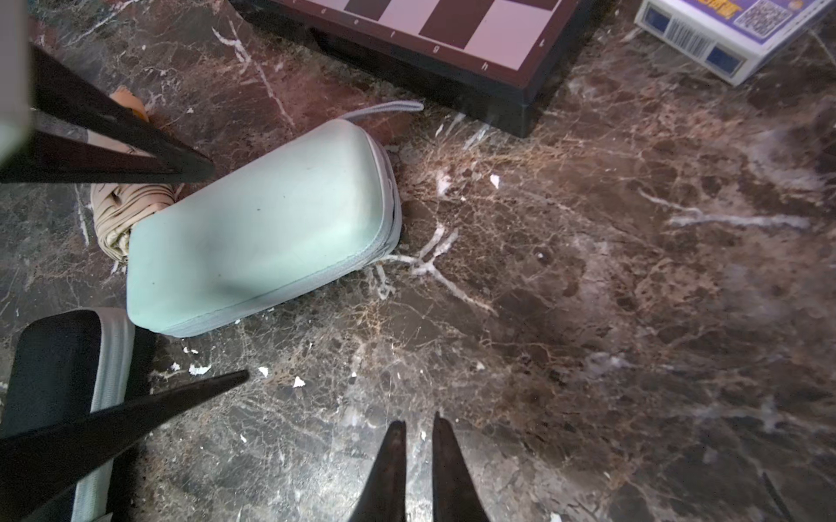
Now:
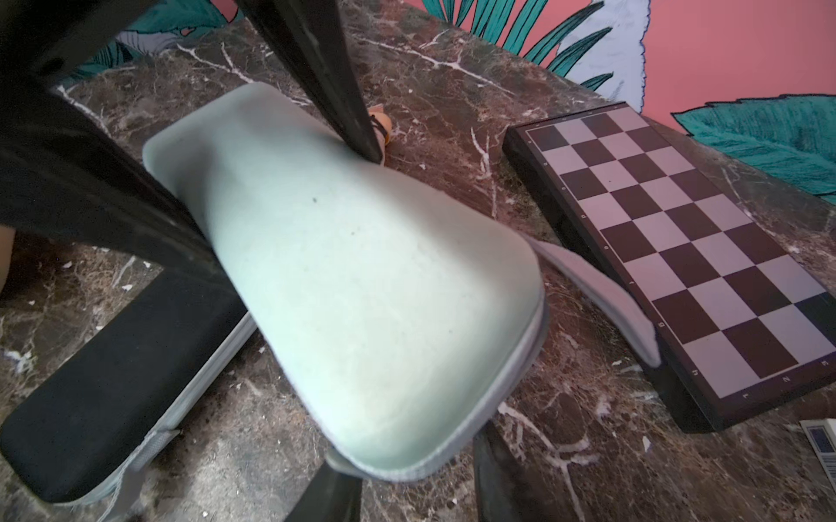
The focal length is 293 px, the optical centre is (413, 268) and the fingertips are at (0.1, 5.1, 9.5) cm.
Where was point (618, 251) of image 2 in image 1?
[368, 14]
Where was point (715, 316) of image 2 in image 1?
out of view
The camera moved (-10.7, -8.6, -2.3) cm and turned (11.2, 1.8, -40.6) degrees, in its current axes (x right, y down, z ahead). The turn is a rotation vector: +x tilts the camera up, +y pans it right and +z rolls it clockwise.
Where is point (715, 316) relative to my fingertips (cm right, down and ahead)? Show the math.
Same point in image 1: out of view, so can't triangulate
Depth by eye ≈ 21.0 cm
Right of the camera ≈ 21.7 cm
Down from the camera ≈ 3.2 cm
Offset = (right, down, depth) − fingertips = (21.7, 3.2, 21.0) − (0.1, 5.1, 9.5) = (21.6, -1.9, 11.5) cm
Is that point where the fingertips would close? no
